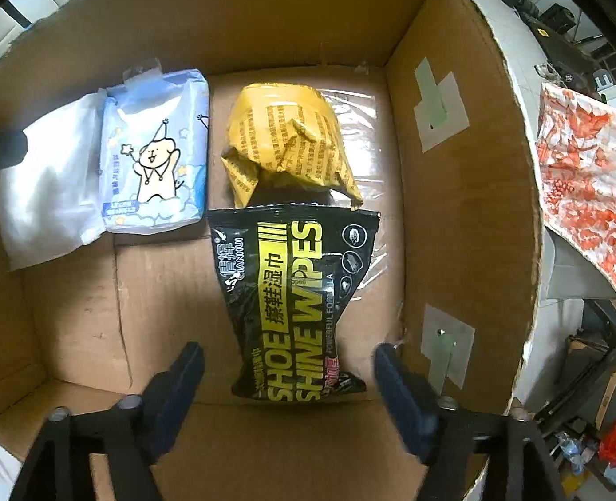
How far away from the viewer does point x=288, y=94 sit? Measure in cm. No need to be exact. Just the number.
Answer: 11
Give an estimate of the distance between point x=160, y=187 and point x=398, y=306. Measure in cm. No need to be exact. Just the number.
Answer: 16
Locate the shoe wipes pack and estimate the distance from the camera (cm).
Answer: x=296, y=302, 13 cm
